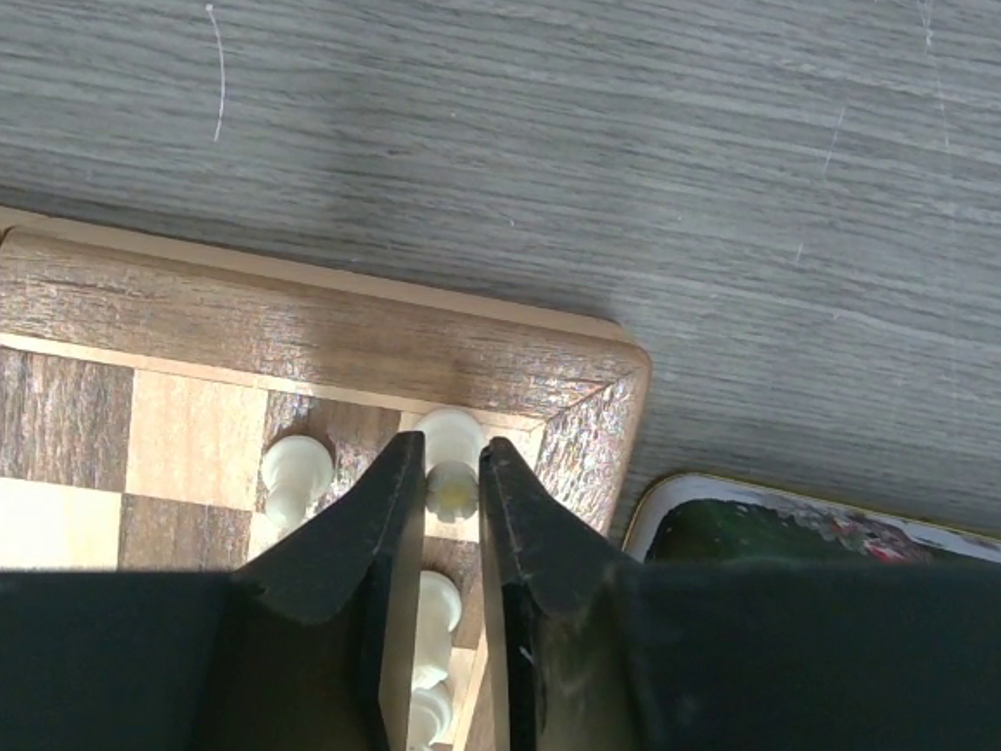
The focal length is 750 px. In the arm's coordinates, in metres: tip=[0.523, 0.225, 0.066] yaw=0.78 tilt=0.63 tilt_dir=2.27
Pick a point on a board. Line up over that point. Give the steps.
Board: pixel (189, 352)
Spot straight below the gripper: (444, 422)
Gap right in the image ~ -0.055 m
Gap up in the image ~ 0.017 m
Image right, in the arm's axes = (cos(yaw), sin(yaw)) = (cos(0.78), sin(0.78)) = (0.711, 0.703)
Image up, in the arm's axes = (-sin(yaw), cos(yaw)) = (-0.703, 0.711)
Move = gap right * image right + gap up * image up = -0.055 * (0.711, 0.703) + 0.017 * (-0.703, 0.711) = (-0.051, -0.027) m
Target = tip + move = (0.523, 0.225) + (-0.051, -0.027) = (0.472, 0.198) m
Distance to move = sqrt((-0.051)**2 + (-0.027)**2) = 0.058 m
Lined up already (within 0.02 m)? 0.058 >= 0.02, so no
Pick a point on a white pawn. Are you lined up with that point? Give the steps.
White pawn: pixel (296, 468)
Spot straight below the gripper: (444, 422)
Gap right in the image ~ -0.033 m
Gap up in the image ~ -0.009 m
Image right, in the arm's axes = (cos(yaw), sin(yaw)) = (cos(0.78), sin(0.78)) = (0.711, 0.703)
Image up, in the arm's axes = (-sin(yaw), cos(yaw)) = (-0.703, 0.711)
Move = gap right * image right + gap up * image up = -0.033 * (0.711, 0.703) + (-0.009) * (-0.703, 0.711) = (-0.017, -0.030) m
Target = tip + move = (0.523, 0.225) + (-0.017, -0.030) = (0.506, 0.195) m
Distance to move = sqrt((-0.017)**2 + (-0.030)**2) = 0.034 m
Lined up (within 0.02 m)? 0.034 >= 0.02, so no
